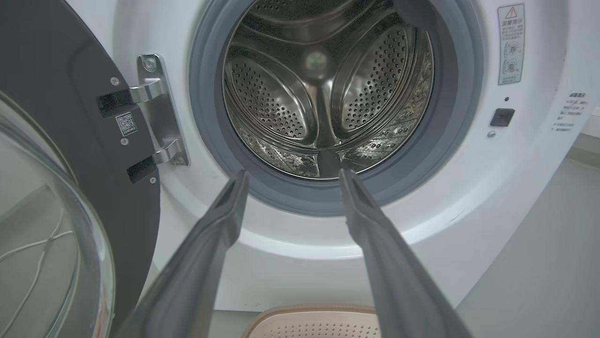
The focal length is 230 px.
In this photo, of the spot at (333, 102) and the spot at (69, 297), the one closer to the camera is the spot at (69, 297).
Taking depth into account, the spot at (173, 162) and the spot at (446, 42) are thirty-seven centimetres apart.
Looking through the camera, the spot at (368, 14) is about fifty-five centimetres away.
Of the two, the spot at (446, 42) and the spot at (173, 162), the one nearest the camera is the spot at (446, 42).
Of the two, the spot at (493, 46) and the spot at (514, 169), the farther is the spot at (514, 169).
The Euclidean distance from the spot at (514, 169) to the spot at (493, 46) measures sixteen centimetres.
